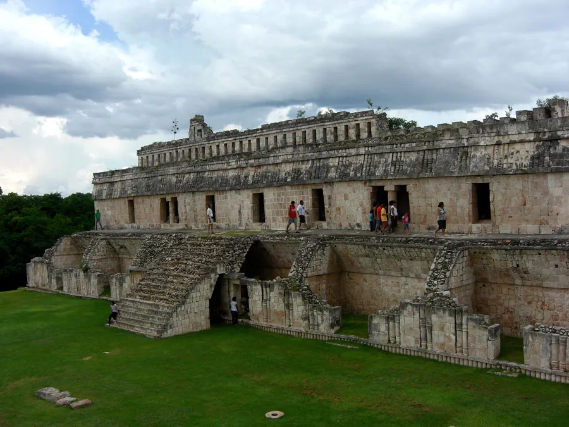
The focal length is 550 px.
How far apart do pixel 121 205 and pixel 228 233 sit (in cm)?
1140

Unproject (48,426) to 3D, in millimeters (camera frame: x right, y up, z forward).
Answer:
(-4186, -3777, 9773)

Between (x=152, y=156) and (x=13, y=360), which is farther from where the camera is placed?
(x=152, y=156)

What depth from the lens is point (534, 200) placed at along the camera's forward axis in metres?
14.5

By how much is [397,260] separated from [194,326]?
626cm

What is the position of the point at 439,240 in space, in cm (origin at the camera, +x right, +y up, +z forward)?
(400, -70, 1428)

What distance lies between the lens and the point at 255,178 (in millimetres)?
22375

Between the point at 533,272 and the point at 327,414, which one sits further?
the point at 533,272

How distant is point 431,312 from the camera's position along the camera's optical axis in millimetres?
12422

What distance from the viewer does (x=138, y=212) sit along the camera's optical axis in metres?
29.3

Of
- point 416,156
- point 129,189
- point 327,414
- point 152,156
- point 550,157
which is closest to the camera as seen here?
point 327,414

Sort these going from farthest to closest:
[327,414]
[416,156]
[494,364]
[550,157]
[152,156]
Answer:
[152,156] → [416,156] → [550,157] → [494,364] → [327,414]

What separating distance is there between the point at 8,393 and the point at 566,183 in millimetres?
13952

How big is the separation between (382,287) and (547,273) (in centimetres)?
471

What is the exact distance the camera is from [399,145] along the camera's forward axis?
17.5 m

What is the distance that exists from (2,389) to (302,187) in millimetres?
11841

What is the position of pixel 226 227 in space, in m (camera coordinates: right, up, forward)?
(-2.53, -0.60, 23.83)

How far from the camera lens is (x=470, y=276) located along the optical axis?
1389 cm

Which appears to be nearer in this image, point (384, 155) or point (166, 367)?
point (166, 367)

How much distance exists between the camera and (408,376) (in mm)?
11344

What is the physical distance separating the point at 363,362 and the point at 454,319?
7.37 ft

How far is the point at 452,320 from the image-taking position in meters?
12.0

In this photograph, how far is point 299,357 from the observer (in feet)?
43.3
